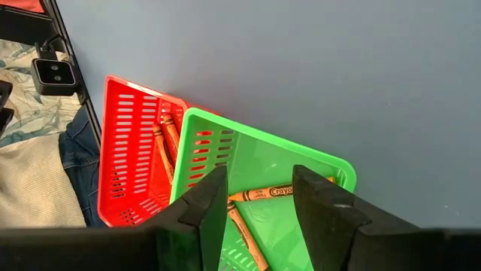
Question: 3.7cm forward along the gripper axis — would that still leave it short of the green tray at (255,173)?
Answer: yes

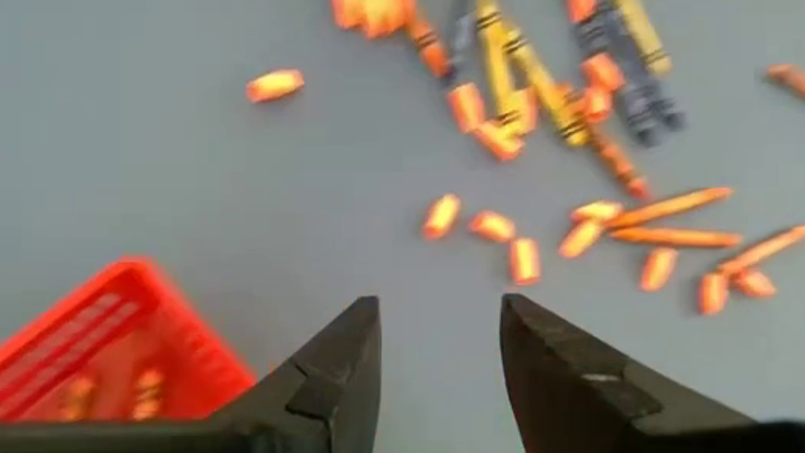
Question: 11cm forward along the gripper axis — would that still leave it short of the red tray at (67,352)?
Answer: no

